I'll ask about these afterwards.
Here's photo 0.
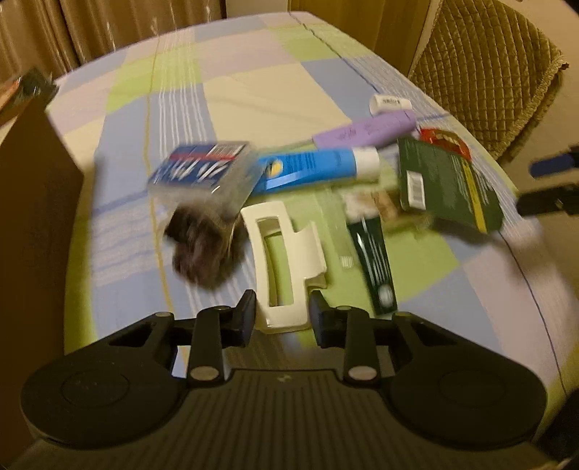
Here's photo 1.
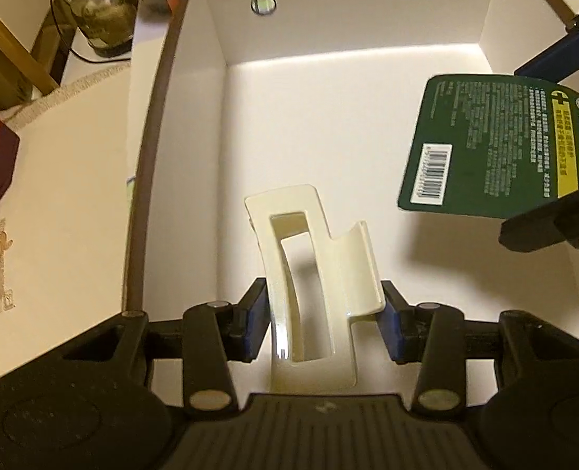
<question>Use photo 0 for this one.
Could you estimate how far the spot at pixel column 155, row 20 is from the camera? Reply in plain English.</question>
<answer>Looks like 94.9 centimetres.</answer>
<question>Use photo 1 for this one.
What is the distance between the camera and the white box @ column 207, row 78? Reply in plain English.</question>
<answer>Around 26.0 centimetres.</answer>
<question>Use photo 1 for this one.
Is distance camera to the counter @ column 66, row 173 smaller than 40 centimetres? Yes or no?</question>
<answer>no</answer>
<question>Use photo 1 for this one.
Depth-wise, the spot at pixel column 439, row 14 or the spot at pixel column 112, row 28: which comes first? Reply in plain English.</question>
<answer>The spot at pixel column 439, row 14 is nearer.</answer>
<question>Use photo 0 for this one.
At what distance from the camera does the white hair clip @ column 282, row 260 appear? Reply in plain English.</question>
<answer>About 16.8 centimetres from the camera.</answer>
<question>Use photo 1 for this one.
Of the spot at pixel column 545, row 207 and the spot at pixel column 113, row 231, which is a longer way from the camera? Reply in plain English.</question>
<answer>It's the spot at pixel column 113, row 231.</answer>
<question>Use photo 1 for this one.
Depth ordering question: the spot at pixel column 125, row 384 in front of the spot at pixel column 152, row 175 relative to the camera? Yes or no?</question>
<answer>yes</answer>
